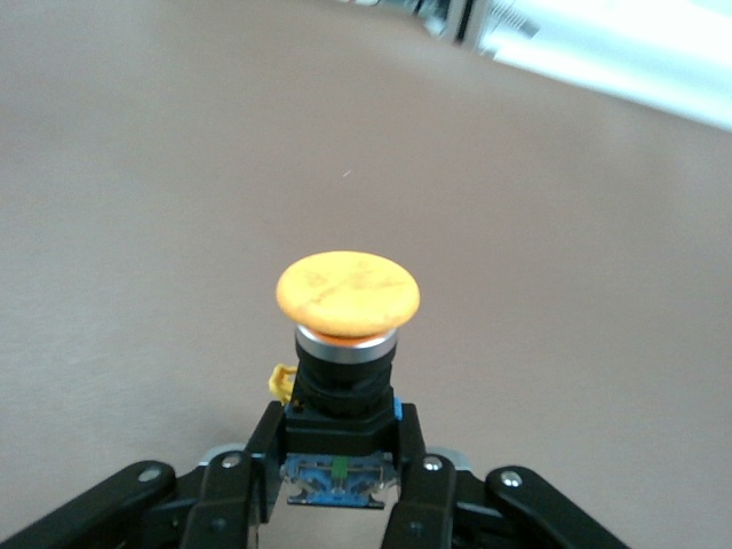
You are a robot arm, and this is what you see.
the small orange-capped push-button width (real): 3.8 centimeters.
distance from camera to the small orange-capped push-button: 11.5 centimeters.
